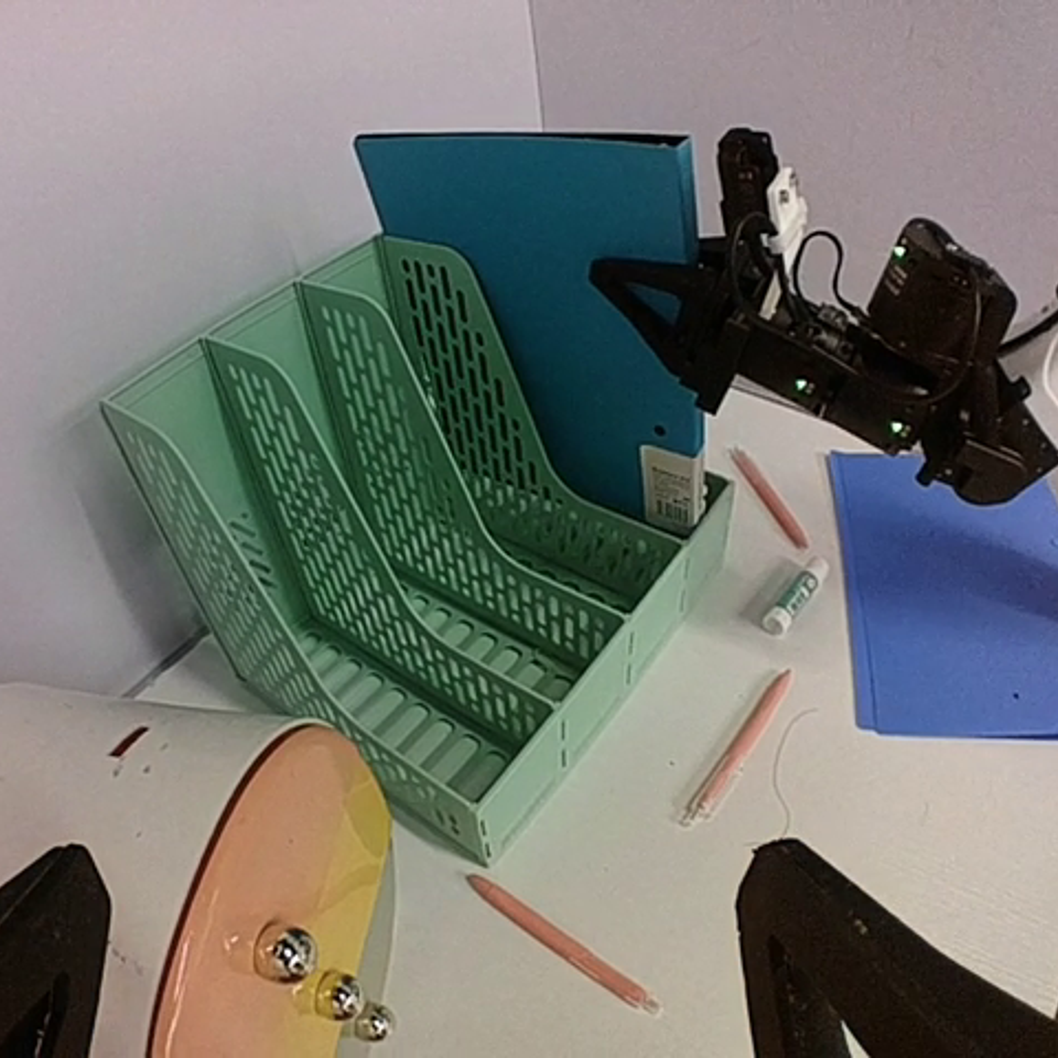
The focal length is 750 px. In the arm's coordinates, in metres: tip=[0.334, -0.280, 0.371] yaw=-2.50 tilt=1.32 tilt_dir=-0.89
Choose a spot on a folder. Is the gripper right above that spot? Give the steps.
Folder: at (545, 265)
Going straight down, the gripper lands: below the picture
Offset right in the picture: about 0.064 m
Offset up in the picture: about 0.408 m
Picture right, in the arm's axes = (cos(yaw), sin(yaw)) = (cos(-2.50), sin(-2.50)) = (-0.801, -0.598)
Picture up, in the arm's axes = (-sin(yaw), cos(yaw)) = (0.598, -0.801)
Move = offset right * picture right + offset up * picture up = 0.064 * (-0.801, -0.598) + 0.408 * (0.598, -0.801) = (0.193, -0.365) m
Goal = tip + move = (0.334, -0.280) + (0.193, -0.365) = (0.527, -0.645) m
Distance to move = sqrt(0.193^2 + (-0.365)^2) = 0.413 m
Lined up (within 0.02 m)? 0.413 >= 0.02, so no
